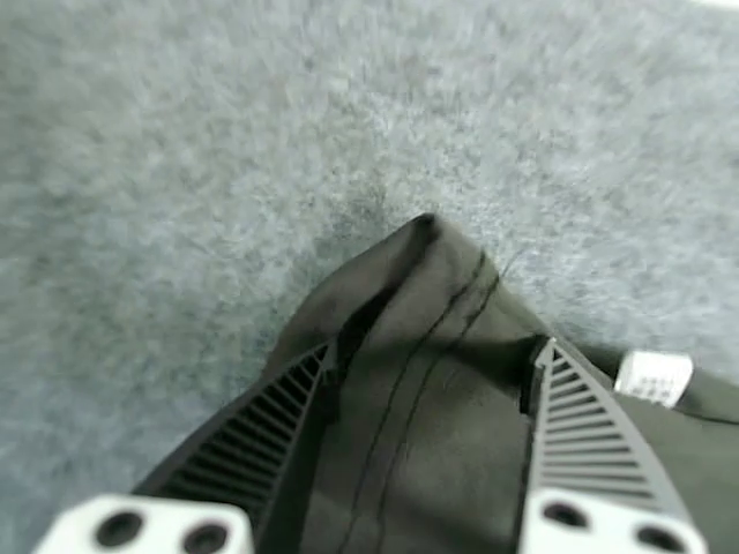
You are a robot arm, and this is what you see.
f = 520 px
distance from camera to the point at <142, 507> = 0.073 metres
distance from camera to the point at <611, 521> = 0.073 metres
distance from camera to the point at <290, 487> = 0.092 metres
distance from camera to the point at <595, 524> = 0.072 metres
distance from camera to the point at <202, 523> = 0.072 metres
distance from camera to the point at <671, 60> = 0.199 metres
